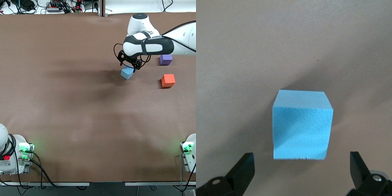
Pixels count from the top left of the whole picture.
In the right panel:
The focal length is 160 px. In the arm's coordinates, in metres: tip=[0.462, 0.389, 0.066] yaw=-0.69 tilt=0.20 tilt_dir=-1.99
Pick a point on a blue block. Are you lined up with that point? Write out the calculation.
Blue block: at (302, 125)
Spot straight below the gripper: (302, 153)
Error right in the image ≈ 0.002 m
Error up in the image ≈ 0.031 m
Image right, in the arm's axes = (cos(yaw), sin(yaw)) = (cos(-0.69), sin(-0.69)) = (0.771, -0.637)
Image up, in the arm's axes = (-sin(yaw), cos(yaw)) = (0.637, 0.771)
Move = error right · image right + error up · image up = 0.002 · (0.771, -0.637) + 0.031 · (0.637, 0.771) = (0.021, 0.023) m
Target = tip + move = (0.462, 0.389) + (0.021, 0.023) = (0.483, 0.412) m
Length of the move = √(0.021² + 0.023²) = 0.031 m
Lined up (within 0.02 m)? 0.031 ≥ 0.02, so no
